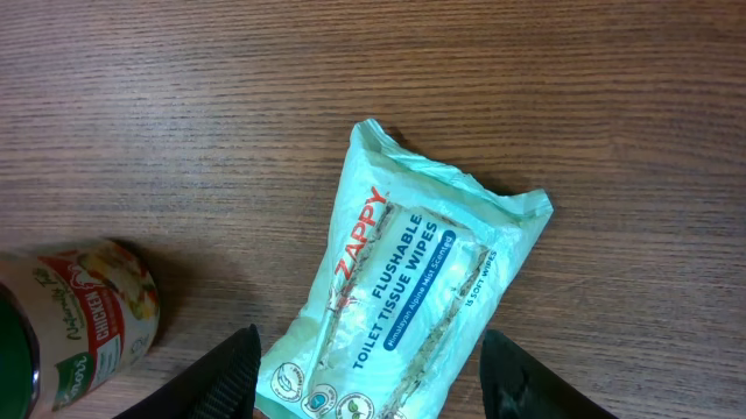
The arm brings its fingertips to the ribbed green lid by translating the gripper 10.5 cm to the left, 1.6 cm down and 1.2 cm forward.
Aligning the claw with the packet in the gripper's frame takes 2.2 cm to the right and 0.8 cm up.
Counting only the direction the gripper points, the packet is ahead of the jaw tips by 4.2 cm.
